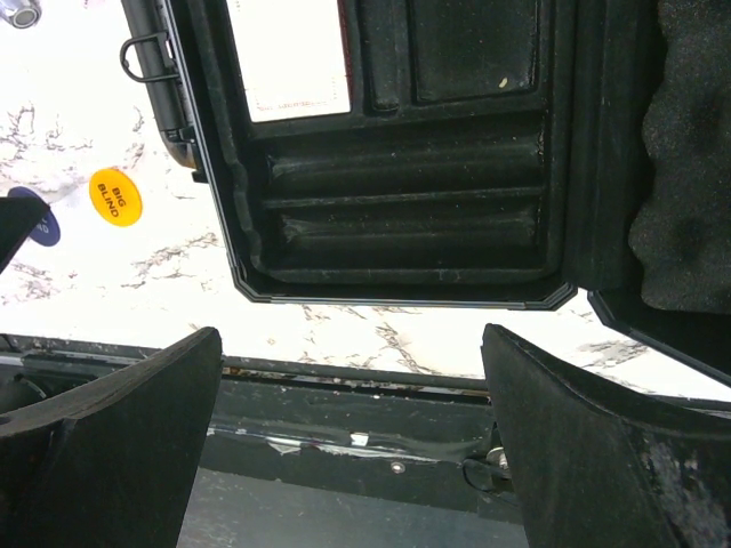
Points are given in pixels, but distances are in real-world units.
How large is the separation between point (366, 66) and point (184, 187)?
174 millimetres

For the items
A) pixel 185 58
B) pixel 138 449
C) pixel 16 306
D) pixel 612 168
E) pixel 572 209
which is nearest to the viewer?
pixel 138 449

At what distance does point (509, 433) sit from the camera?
0.390ft

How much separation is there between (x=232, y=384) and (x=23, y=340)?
0.858 ft

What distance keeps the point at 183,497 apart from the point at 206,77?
9.03 inches

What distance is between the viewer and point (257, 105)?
10.72 inches

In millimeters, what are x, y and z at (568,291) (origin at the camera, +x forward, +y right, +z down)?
(243, 109, 8)

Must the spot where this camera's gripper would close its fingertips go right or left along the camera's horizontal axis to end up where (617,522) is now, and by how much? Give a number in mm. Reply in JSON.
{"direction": "right", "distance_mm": 45}

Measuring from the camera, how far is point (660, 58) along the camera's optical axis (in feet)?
0.620

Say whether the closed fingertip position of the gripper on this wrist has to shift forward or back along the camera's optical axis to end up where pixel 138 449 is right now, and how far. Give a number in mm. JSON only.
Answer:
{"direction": "back", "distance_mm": 55}

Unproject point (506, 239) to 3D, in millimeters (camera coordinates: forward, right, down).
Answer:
(279, 86, -24)

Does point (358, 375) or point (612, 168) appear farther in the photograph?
point (358, 375)

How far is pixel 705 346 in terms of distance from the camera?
19.4cm

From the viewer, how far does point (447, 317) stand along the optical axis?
329 millimetres

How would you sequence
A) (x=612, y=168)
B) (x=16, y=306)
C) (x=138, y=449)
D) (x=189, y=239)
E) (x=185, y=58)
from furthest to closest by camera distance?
(x=16, y=306)
(x=189, y=239)
(x=185, y=58)
(x=612, y=168)
(x=138, y=449)

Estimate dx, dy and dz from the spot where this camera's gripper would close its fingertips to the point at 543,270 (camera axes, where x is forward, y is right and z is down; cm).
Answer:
(10.6, 10.5, -2.4)

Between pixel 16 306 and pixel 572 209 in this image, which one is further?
pixel 16 306

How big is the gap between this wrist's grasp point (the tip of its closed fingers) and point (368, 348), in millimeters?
215

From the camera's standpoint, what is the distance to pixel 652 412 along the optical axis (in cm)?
7.3

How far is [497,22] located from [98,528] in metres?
0.267

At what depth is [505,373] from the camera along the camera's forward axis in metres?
0.122

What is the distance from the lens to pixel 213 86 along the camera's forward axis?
260mm

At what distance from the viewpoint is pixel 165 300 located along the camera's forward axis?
401mm

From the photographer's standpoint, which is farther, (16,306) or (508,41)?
(16,306)

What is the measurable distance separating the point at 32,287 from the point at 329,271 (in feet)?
1.138

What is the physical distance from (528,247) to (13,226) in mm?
333

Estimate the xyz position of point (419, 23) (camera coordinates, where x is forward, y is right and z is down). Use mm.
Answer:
(247, 28, -141)
